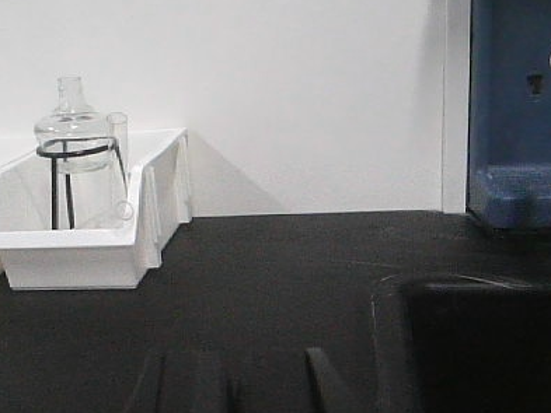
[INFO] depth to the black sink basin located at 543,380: 60.2 centimetres
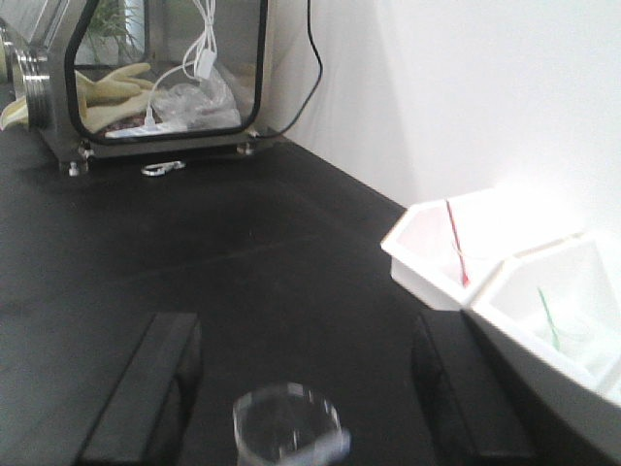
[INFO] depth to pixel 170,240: 75.3 centimetres
